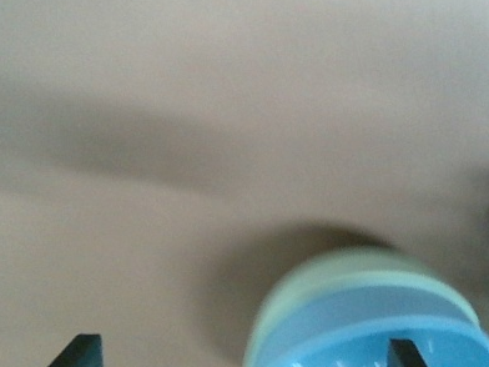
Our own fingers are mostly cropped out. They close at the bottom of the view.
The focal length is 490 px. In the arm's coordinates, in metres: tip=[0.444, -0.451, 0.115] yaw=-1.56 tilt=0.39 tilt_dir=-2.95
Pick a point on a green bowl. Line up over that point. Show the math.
Green bowl: pixel (337, 274)
Spot straight below the gripper: (240, 194)
Offset right in the image ≈ 0.048 m
Offset up in the image ≈ -0.026 m
Image right, in the arm's axes = (cos(yaw), sin(yaw)) = (cos(-1.56), sin(-1.56)) = (0.011, -1.000)
Image up, in the arm's axes = (-sin(yaw), cos(yaw)) = (1.000, 0.011)
Move = offset right * image right + offset up * image up = 0.048 * (0.011, -1.000) + (-0.026) * (1.000, 0.011) = (-0.025, -0.048) m
New position = tip + move = (0.444, -0.451) + (-0.025, -0.048) = (0.419, -0.499) m
Distance to move = sqrt((-0.025)^2 + (-0.048)^2) = 0.054 m
Already lined up (within 0.02 m)? 0.054 >= 0.02, so no
